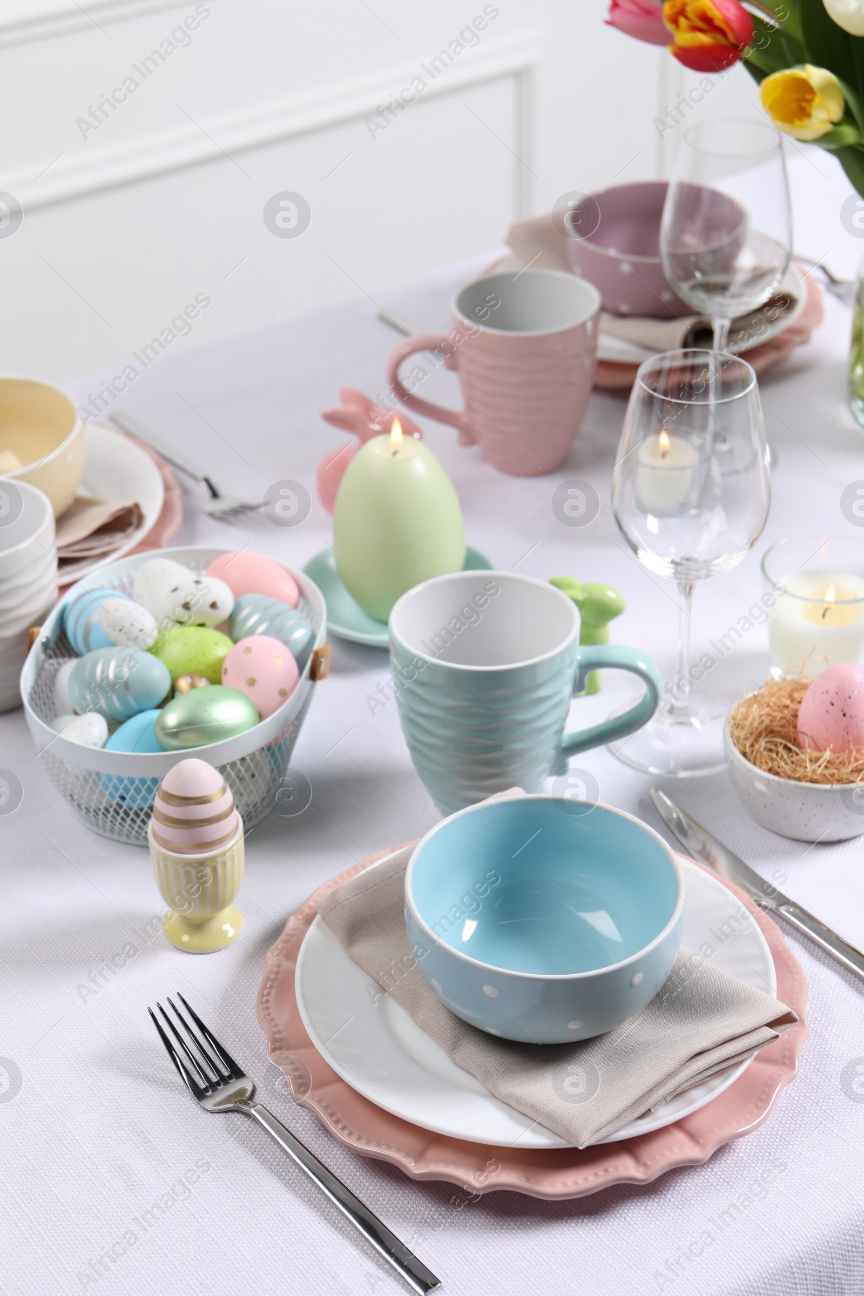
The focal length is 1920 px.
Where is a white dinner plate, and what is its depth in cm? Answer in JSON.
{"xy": [457, 1093], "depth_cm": 93.1}
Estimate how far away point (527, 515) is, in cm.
142.8
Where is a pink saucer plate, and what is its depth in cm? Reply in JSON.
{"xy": [517, 1161], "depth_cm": 90.4}
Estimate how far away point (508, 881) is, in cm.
103.2
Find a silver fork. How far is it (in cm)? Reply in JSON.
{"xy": [236, 1098], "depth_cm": 95.8}
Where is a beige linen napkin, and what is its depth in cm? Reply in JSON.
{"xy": [564, 1072], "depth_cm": 93.3}
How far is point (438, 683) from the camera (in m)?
1.068
